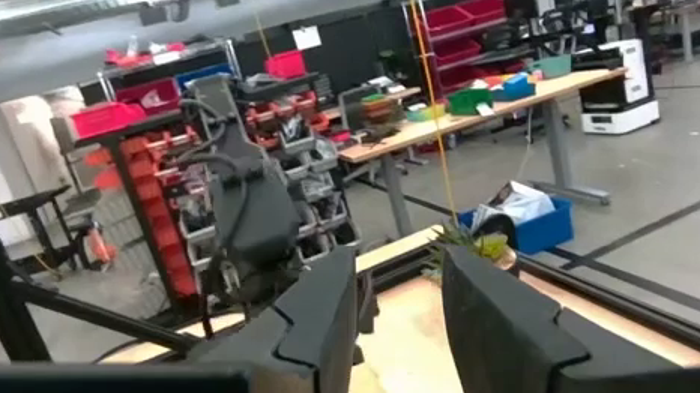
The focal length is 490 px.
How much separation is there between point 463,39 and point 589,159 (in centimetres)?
191.7

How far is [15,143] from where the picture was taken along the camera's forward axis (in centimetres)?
450.5

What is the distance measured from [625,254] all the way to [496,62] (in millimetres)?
2633

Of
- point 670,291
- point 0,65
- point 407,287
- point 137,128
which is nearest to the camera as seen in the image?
point 407,287

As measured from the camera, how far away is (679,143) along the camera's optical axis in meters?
3.508

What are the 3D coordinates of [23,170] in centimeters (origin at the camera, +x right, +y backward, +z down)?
(-309.3, -455.1, -24.9)

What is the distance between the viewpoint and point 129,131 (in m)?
2.370

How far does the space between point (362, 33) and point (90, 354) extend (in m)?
3.698

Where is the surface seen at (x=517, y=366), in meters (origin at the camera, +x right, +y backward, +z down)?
(0.024, -0.069, 0.024)

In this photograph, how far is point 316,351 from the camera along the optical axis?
0.201 ft

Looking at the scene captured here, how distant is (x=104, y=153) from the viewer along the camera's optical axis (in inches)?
98.56

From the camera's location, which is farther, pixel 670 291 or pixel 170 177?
pixel 170 177

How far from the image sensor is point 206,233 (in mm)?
2280

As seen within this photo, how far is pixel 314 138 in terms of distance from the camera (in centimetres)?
234.8

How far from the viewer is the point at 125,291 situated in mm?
3339

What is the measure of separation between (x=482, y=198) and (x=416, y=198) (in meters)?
0.577

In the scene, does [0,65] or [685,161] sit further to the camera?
[0,65]

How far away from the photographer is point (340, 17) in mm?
4828

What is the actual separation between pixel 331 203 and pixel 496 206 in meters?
0.938

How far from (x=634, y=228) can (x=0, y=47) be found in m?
5.305

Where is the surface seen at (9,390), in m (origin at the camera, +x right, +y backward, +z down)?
(-0.025, -0.036, 0.014)

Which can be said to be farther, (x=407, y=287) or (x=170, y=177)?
(x=170, y=177)

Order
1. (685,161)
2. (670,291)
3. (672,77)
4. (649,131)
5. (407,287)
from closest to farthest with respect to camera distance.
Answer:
(407,287) → (670,291) → (685,161) → (649,131) → (672,77)
